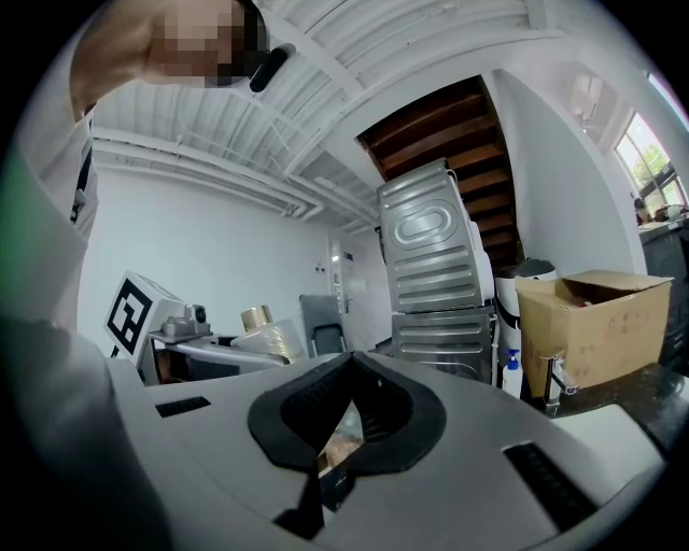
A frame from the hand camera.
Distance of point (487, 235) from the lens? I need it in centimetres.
168.8
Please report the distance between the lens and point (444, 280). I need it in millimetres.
721
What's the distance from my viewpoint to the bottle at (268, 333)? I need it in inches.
4.8
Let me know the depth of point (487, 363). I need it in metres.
0.542
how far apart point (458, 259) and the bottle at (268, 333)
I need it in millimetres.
813
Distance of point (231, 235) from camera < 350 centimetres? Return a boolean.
true
